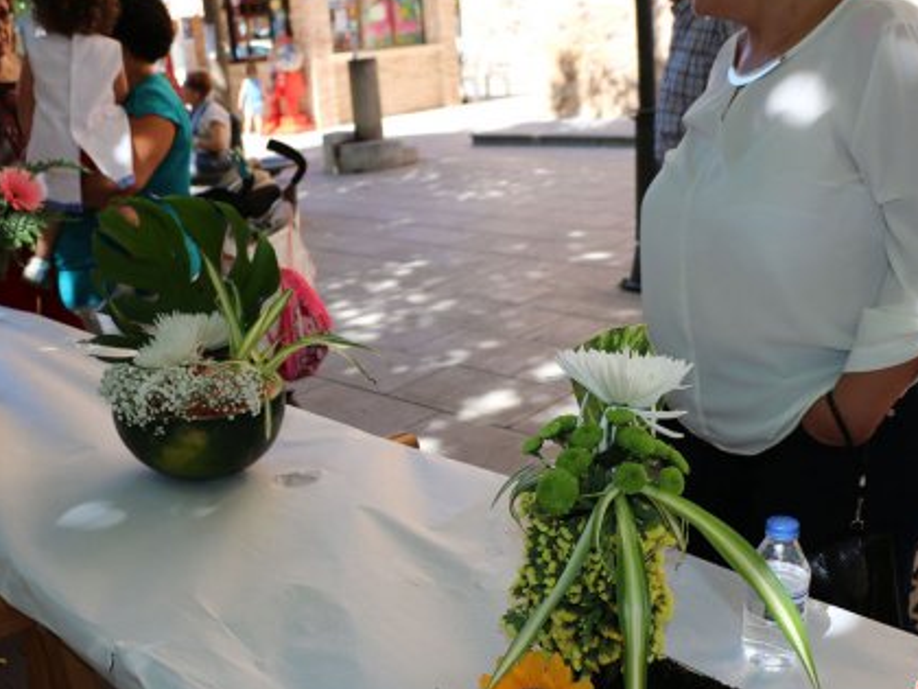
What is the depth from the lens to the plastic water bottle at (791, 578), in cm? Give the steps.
Edges: (793, 517), (764, 669)
Real size across the view ≈ 17.2 cm
Size in the image = √((793 - 764)² + (669 - 517)²) = 155 px
Focal length ≈ 1070 px
Depth = focal length × real size / size in the image = 1070 × 17.2 / 155 = 118.7 cm
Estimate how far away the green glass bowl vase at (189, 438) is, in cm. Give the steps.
Edges: (118, 436), (286, 412)
Real size across the view ≈ 27.2 cm
Size in the image = √((286 - 118)² + (436 - 412)²) = 170 px
Depth = focal length × real size / size in the image = 1070 × 27.2 / 170 = 171.2 cm
